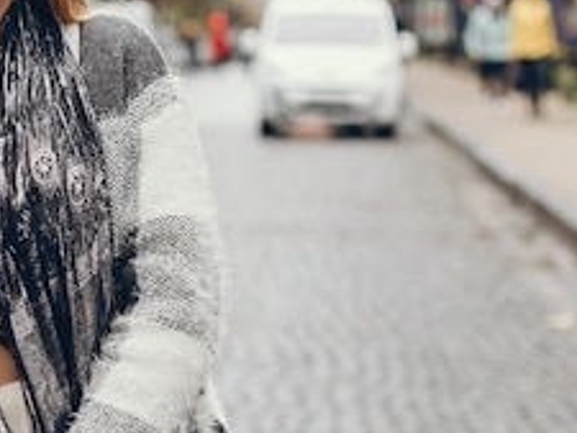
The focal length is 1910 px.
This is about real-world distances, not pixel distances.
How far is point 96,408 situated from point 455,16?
51.0 meters

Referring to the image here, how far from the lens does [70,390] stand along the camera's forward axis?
2.31 metres

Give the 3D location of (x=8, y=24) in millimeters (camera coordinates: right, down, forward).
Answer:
(-355, -245, 2416)

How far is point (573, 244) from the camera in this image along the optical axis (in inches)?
527

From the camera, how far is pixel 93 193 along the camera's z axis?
232 cm

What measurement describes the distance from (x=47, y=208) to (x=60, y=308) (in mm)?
124

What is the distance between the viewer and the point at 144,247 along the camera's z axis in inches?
91.6

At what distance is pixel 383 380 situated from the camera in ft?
27.9

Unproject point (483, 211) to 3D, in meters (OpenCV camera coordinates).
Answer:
(1.59, -0.04, 15.89)

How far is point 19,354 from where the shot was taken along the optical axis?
2263mm

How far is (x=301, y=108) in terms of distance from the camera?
24.0 meters

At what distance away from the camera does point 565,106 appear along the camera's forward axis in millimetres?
29992

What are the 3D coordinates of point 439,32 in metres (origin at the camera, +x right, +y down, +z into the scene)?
(4.76, -5.85, 61.66)

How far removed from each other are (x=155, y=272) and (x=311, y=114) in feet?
71.5

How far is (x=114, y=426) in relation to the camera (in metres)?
2.21
